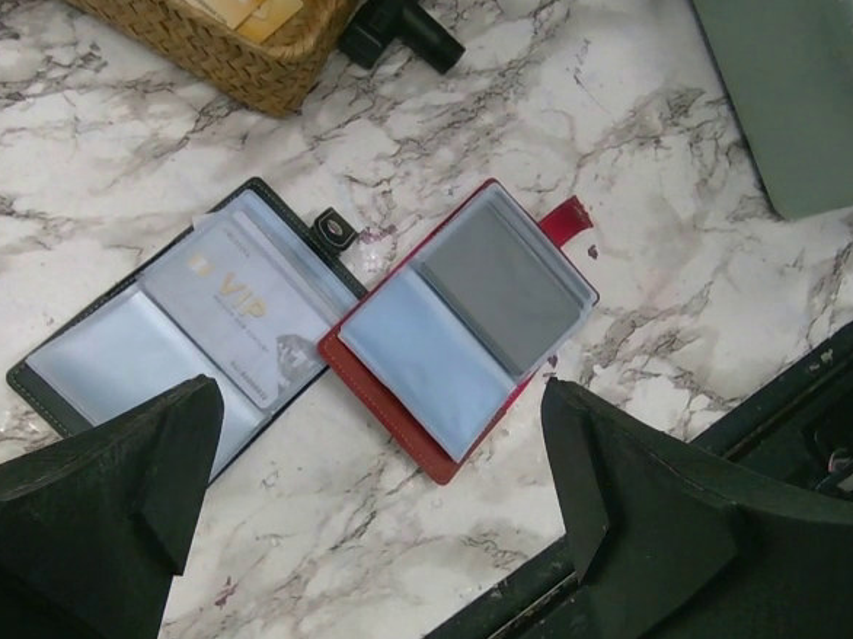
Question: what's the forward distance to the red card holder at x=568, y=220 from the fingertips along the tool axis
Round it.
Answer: 0.19m

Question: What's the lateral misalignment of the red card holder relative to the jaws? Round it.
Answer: Right: 0.11m

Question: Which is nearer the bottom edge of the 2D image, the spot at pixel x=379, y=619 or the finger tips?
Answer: The spot at pixel x=379, y=619

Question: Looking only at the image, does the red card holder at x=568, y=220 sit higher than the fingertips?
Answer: Yes

